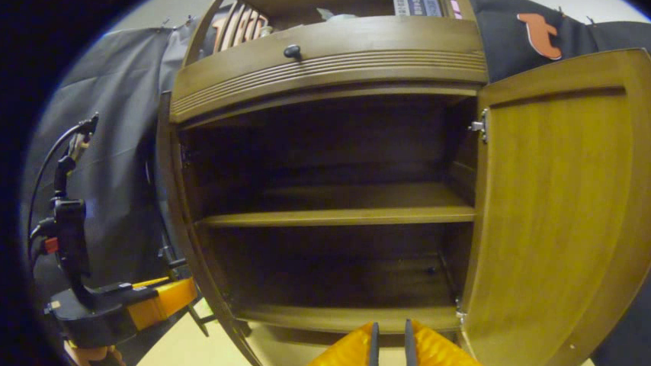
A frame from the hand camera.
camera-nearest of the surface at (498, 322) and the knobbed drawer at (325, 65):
the surface at (498, 322)
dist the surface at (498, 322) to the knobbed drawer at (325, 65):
49.7 centimetres
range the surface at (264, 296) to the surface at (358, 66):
63.4 centimetres
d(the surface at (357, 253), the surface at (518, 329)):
63.2 centimetres
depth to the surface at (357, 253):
77.9 centimetres
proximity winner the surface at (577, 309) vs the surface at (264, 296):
the surface at (577, 309)
